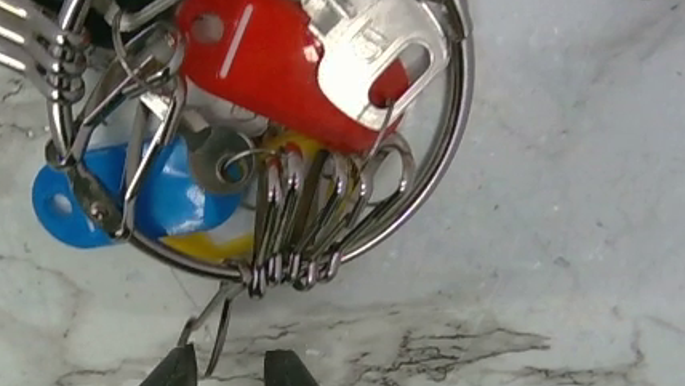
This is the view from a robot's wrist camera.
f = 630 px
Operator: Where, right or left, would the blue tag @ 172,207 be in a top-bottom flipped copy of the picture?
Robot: Left.
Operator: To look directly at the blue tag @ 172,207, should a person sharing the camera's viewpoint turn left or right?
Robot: Left.
